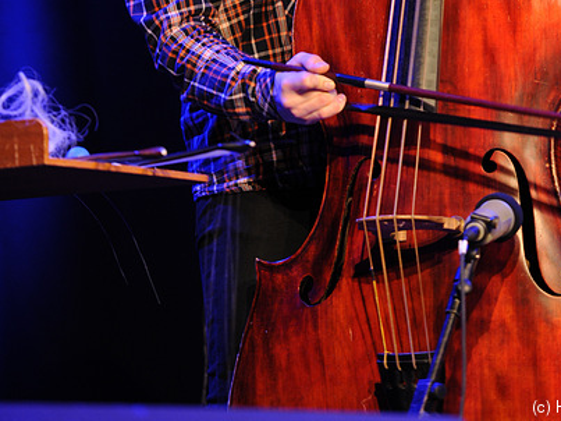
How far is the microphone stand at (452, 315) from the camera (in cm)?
716.4
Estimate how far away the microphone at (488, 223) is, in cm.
724.1
